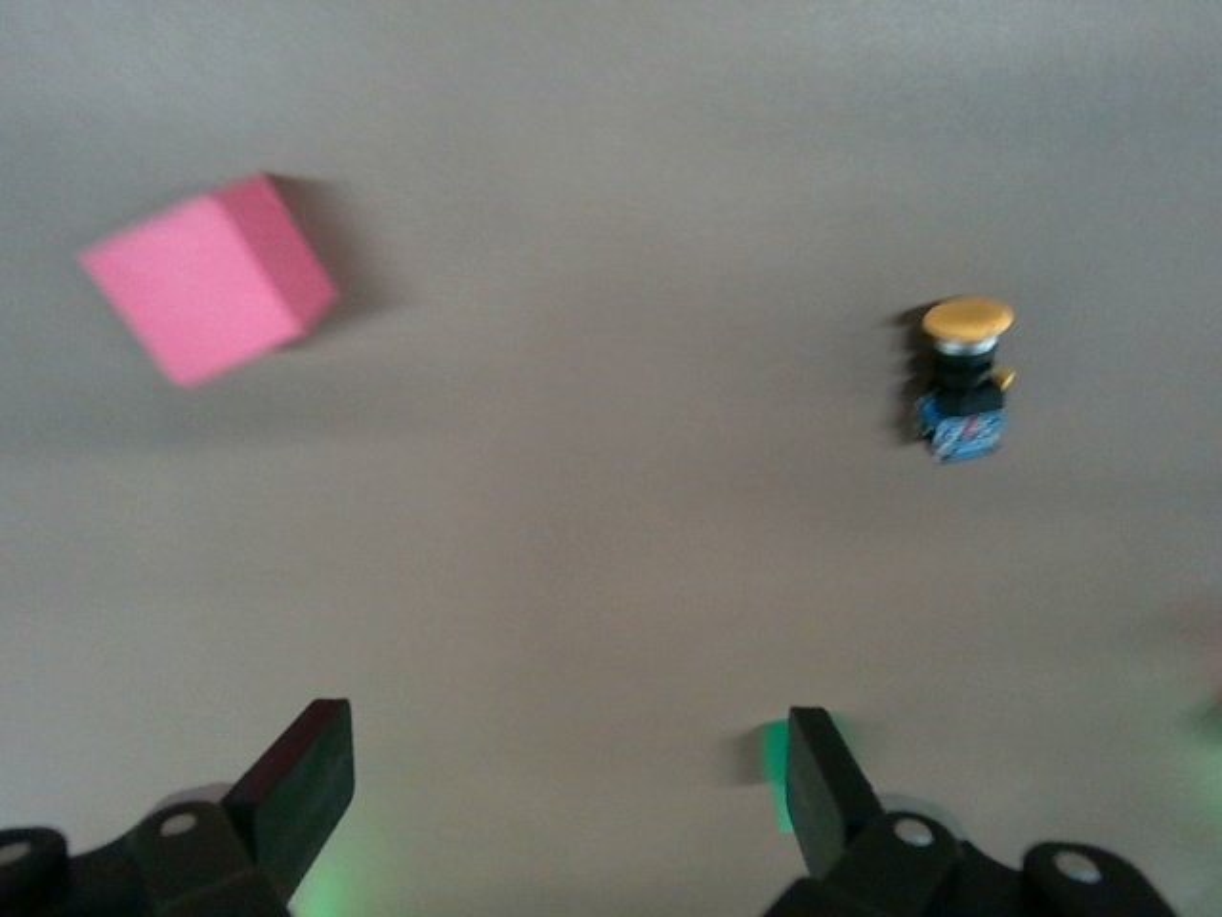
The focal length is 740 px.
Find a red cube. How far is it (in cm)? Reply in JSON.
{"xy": [207, 279], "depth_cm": 28.4}
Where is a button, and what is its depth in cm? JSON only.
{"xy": [965, 373], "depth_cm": 36.1}
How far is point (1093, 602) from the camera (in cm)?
47.8
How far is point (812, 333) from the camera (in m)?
0.377
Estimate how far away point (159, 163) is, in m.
0.316
